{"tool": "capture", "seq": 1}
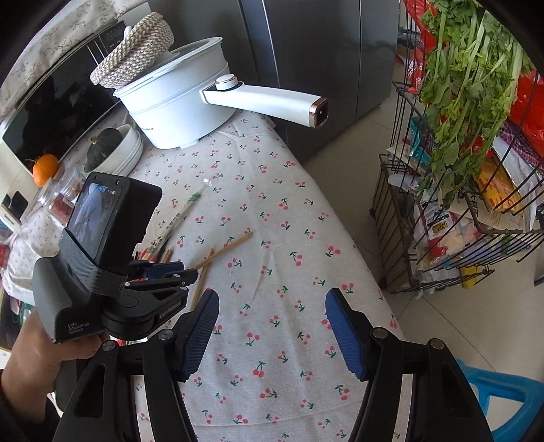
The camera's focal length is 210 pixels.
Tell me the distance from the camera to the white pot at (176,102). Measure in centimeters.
Approx. 26.7 centimeters.

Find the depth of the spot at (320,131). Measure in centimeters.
Approx. 61.1 centimeters.

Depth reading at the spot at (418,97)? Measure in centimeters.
Approx. 20.0 centimeters.

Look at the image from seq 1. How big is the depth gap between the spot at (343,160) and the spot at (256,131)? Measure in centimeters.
Approx. 32.4 centimeters.

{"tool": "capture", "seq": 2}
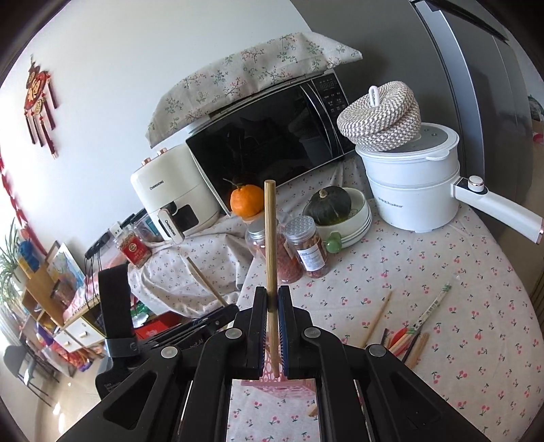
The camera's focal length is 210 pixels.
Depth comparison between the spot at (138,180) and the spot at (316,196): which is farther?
The spot at (138,180).

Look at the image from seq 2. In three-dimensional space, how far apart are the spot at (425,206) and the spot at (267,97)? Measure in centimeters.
Approx. 43.7 centimeters.

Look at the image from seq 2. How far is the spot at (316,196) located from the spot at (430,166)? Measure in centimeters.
Approx. 26.0 centimeters.

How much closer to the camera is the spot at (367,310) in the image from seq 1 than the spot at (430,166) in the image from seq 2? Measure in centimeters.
6.7 centimeters.

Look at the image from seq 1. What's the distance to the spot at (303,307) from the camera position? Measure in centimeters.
Approx. 20.8 centimeters.

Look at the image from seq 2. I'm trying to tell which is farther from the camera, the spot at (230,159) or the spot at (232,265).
The spot at (232,265).

